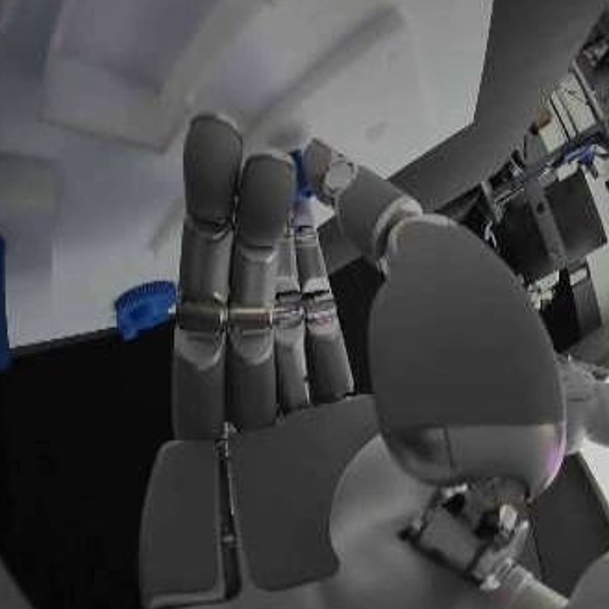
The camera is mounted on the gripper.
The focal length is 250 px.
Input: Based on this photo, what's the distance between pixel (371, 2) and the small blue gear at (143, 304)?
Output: Approximately 24.0 centimetres.
